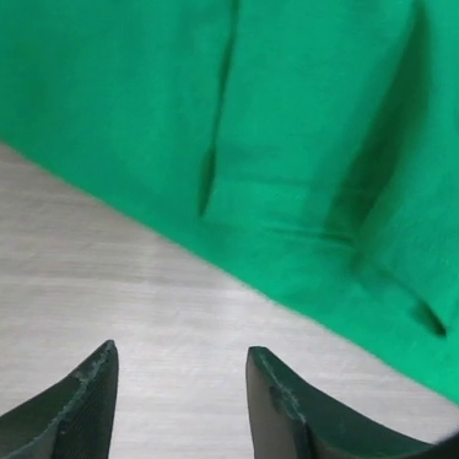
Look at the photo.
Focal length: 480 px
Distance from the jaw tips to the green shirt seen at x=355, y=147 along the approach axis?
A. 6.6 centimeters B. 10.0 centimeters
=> B
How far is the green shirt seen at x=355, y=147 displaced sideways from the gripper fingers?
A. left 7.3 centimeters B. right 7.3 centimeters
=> B
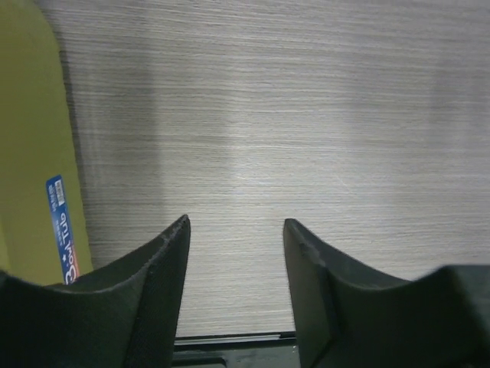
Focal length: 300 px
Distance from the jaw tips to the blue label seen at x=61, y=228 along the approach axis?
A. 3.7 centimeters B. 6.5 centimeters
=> A
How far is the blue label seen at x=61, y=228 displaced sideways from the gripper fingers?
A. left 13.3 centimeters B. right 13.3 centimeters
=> A
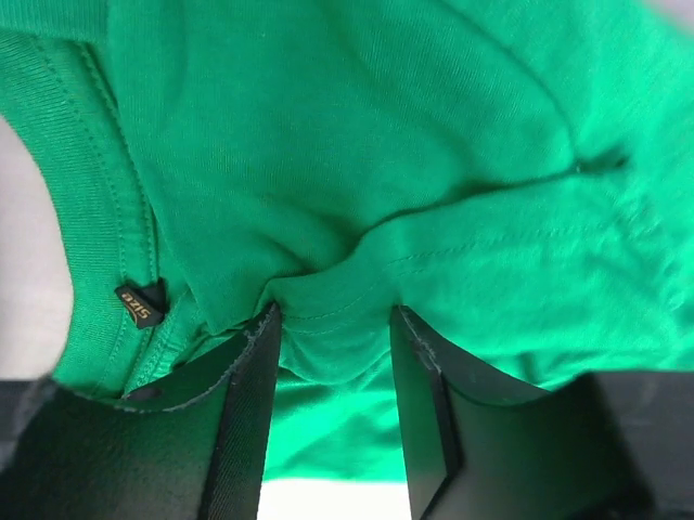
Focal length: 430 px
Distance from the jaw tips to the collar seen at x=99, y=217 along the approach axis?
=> 1.0 centimeters.
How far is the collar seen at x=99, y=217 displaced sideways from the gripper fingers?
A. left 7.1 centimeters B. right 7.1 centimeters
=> A
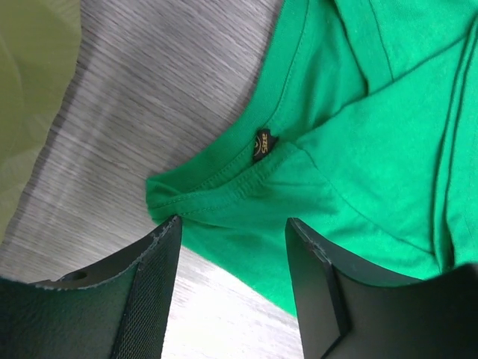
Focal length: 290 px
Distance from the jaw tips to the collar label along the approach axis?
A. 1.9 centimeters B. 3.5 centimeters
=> B
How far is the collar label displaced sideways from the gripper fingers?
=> Right 1.6 centimeters.
